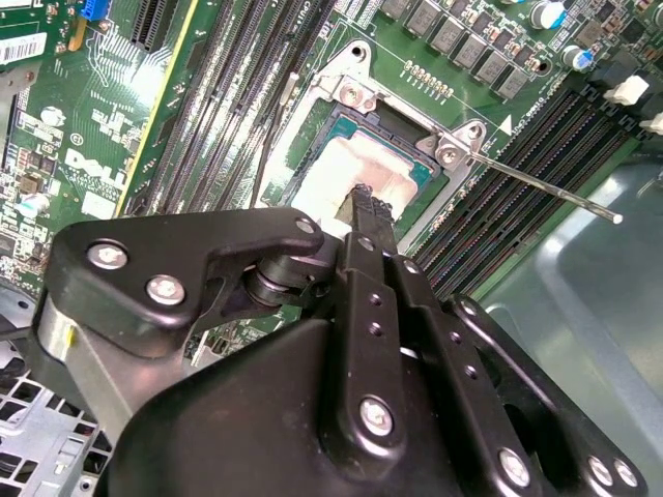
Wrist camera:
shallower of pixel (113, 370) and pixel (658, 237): pixel (113, 370)
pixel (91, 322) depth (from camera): 66 millimeters
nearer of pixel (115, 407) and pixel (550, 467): pixel (115, 407)
